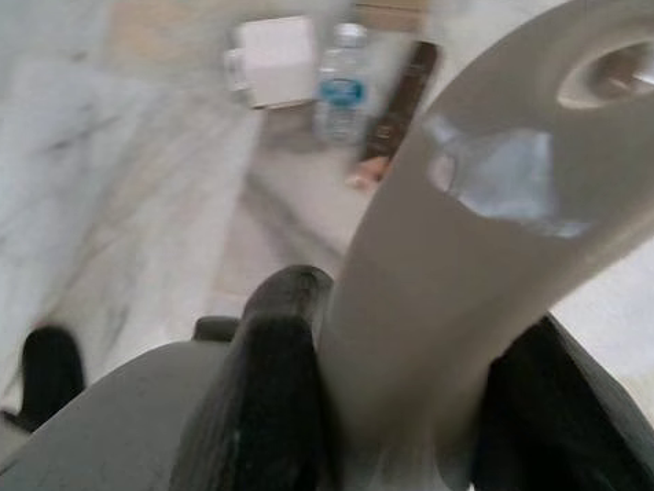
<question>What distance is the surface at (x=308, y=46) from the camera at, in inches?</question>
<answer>The surface at (x=308, y=46) sits about 24.4 in away.</answer>
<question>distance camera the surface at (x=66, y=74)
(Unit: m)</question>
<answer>0.646 m, roughly.</answer>
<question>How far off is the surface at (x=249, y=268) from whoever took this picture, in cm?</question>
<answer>Roughly 64.3 cm from the viewpoint.</answer>
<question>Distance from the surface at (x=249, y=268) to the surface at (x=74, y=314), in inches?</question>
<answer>They're about 8.3 in apart.</answer>
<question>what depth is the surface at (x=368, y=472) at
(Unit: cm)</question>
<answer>Approximately 6.8 cm.</answer>
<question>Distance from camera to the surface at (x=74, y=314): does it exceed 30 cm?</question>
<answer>yep</answer>
